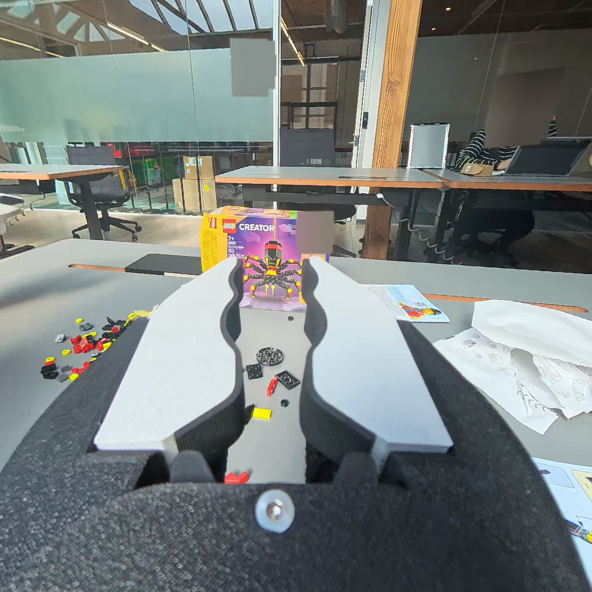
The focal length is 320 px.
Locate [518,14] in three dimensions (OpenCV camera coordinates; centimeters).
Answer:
(200.3, -256.6, 302.3)

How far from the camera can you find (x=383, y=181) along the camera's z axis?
1678 mm

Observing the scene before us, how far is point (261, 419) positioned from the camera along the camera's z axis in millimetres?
302

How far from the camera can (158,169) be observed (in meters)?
4.107

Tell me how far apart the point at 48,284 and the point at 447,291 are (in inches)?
27.42

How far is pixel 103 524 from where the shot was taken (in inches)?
1.84

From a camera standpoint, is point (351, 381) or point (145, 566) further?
point (351, 381)

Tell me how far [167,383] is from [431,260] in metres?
2.238

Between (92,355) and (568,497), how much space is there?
45.5 cm

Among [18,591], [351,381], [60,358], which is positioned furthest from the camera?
[60,358]

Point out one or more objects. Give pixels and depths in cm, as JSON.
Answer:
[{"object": "box", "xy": [252, 234], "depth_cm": 44.3}]

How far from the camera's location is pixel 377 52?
3204 mm

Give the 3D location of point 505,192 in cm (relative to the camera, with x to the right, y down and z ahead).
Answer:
(105.1, -52.9, 171.8)

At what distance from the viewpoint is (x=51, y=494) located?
5.3 centimetres

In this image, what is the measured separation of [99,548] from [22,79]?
5724mm

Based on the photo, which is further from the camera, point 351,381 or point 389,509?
point 351,381

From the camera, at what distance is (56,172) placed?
1.991 meters

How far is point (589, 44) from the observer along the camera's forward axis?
3.070 m
